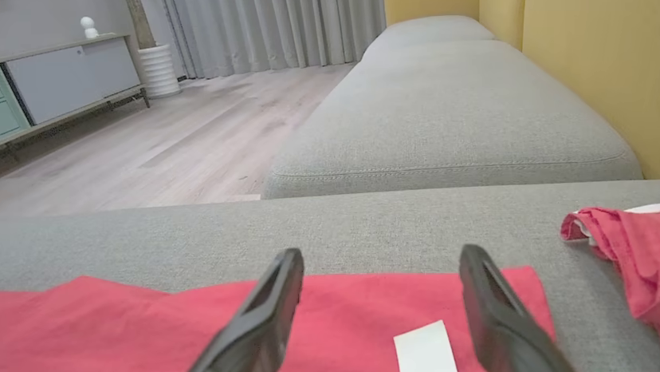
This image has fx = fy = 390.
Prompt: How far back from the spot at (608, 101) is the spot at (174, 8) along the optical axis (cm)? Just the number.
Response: 318.3

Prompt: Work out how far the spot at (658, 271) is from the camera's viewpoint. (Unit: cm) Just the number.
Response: 15.6

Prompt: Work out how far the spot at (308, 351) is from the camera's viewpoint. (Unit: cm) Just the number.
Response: 18.5

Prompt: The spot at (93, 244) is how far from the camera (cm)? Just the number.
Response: 38.4

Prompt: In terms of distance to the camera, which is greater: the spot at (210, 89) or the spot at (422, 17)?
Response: spot at (210, 89)

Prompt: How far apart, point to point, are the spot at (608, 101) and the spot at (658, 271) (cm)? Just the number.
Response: 60.8

